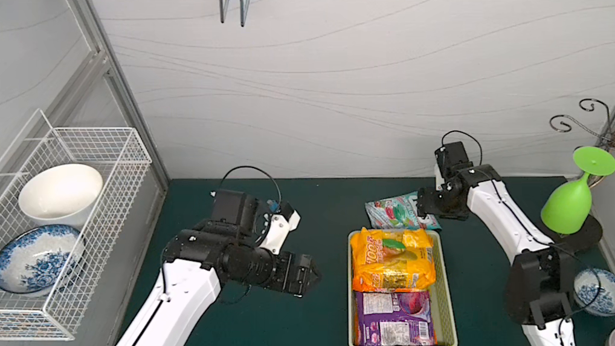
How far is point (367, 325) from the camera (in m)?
0.880
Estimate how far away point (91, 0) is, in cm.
88.5
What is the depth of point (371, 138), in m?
1.159
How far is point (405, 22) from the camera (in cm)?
92.9
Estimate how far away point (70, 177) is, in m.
0.714
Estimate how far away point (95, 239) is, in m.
0.655
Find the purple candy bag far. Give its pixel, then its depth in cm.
(383, 318), 89.4 cm
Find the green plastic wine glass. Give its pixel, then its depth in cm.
(565, 210), 89.0 cm
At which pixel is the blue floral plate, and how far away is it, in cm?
(34, 261), 66.1 cm
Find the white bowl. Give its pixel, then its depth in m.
(49, 190), 0.714 m
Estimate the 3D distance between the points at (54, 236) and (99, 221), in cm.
7.5
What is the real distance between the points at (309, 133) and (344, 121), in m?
0.096
